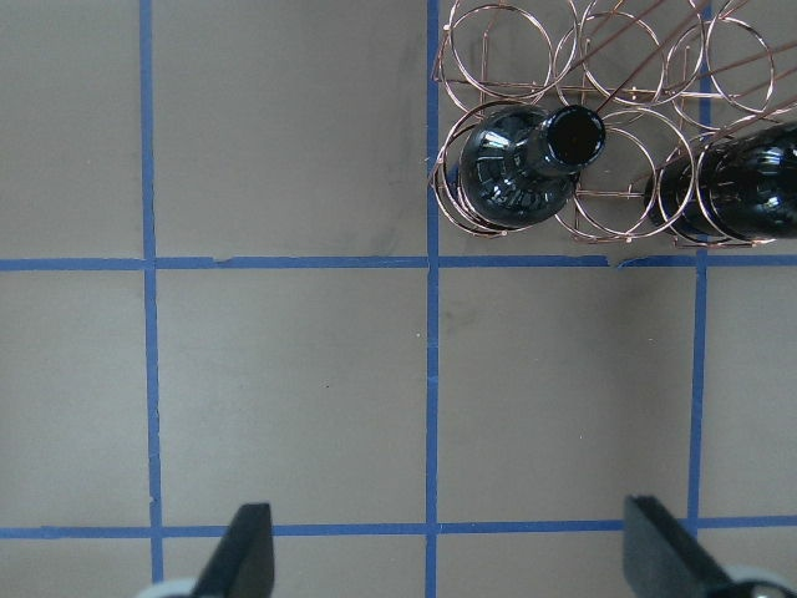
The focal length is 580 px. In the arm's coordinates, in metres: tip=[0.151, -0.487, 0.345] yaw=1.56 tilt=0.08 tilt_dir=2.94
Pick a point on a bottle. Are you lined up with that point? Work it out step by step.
Bottle: at (524, 156)
Going straight down, the gripper lands at: (410, 361)
Error right in the picture ≈ 0.054 m
Error up in the picture ≈ 0.129 m
Picture right, in the arm's axes = (cos(yaw), sin(yaw)) = (cos(1.56), sin(1.56)) = (0.011, 1.000)
Picture up, in the arm's axes = (-sin(yaw), cos(yaw)) = (-1.000, 0.011)
Move = error right × picture right + error up × picture up = 0.054 × (0.011, 1.000) + 0.129 × (-1.000, 0.011) = (-0.128, 0.055) m
Goal = tip + move = (0.151, -0.487) + (-0.128, 0.055) = (0.023, -0.432) m
Length of the move = √((-0.128)² + 0.055²) = 0.139 m
Lined up (within 0.02 m)? 0.139 ≥ 0.02, so no
